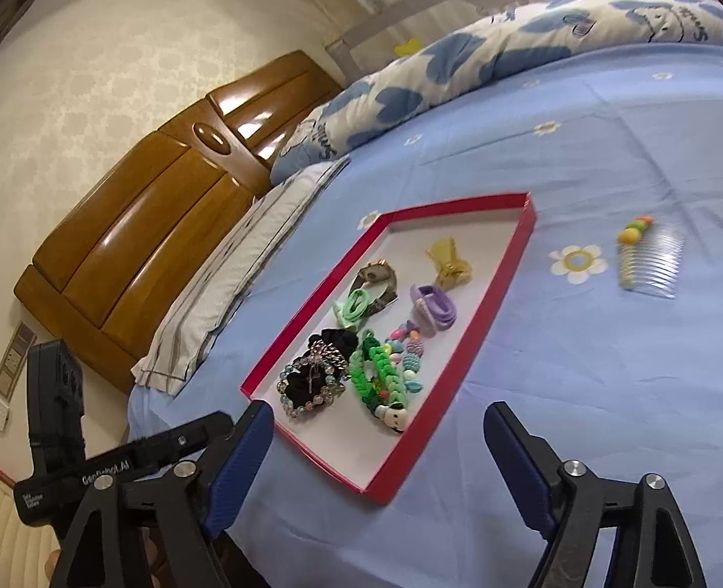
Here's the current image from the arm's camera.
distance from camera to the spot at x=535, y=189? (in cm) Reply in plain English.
Looking through the camera, the spot at x=535, y=189 is about 29.7 cm away.
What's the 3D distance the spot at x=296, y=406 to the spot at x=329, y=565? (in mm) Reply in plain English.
The vector from the spot at x=296, y=406 to the spot at x=329, y=565 has a length of 143 mm.
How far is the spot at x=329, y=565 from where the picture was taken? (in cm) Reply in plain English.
The depth of the spot at x=329, y=565 is 14.5 cm.
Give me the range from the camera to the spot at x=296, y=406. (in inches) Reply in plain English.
Looking through the camera, the spot at x=296, y=406 is about 10.4 in away.
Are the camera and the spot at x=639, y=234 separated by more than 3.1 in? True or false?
True.
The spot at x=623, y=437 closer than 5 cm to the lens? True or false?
False.
